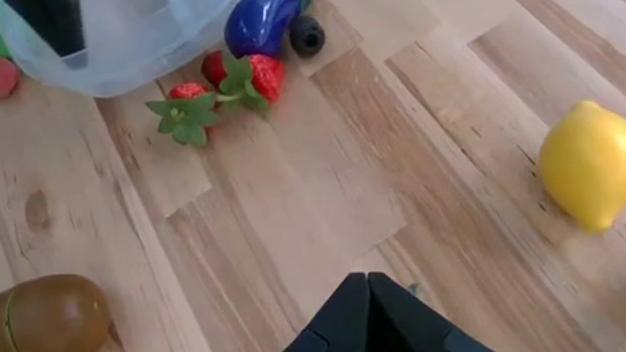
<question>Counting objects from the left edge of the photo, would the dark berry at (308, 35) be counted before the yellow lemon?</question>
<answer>Yes.</answer>
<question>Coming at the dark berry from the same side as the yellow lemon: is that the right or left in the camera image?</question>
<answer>Right.</answer>
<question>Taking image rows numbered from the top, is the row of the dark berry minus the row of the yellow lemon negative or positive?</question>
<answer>Negative.</answer>
